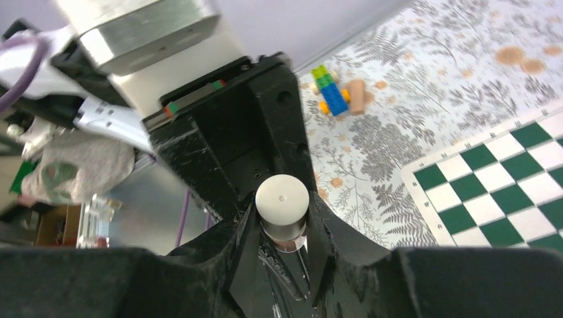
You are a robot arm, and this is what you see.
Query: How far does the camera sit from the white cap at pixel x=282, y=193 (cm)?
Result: 12.4 cm
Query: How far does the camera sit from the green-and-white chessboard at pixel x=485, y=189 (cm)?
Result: 40.9 cm
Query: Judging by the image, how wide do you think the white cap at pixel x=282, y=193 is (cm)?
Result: 2.3 cm
